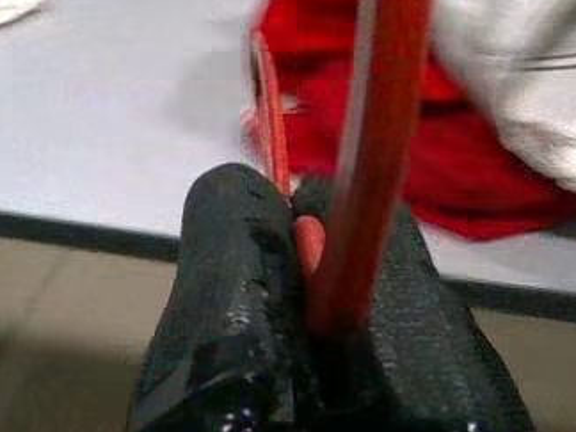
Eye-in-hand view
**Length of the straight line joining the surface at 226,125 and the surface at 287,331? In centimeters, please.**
They're about 32.9 cm apart.

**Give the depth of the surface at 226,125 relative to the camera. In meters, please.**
0.385 m from the camera.

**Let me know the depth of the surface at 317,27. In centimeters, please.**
Its depth is about 40.7 cm.

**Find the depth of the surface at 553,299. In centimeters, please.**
I'd say 29.8 cm.

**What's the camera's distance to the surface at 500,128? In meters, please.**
0.313 m.

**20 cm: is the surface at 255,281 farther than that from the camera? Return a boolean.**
false

